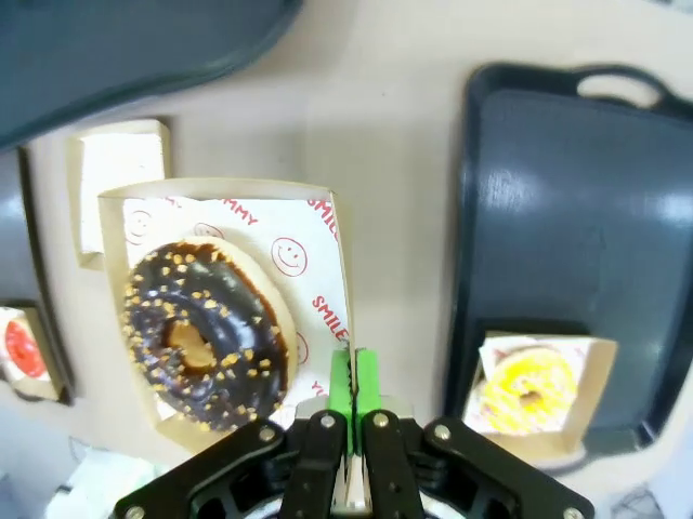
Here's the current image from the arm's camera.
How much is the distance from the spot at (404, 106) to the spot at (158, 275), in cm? Roughly 23.6 cm.
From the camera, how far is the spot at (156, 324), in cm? Roughly 14.7 cm.
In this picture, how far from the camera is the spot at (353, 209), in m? Roughly 0.329 m.
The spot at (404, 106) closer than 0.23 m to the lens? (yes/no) No.
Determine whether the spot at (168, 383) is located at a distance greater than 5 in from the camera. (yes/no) Yes.
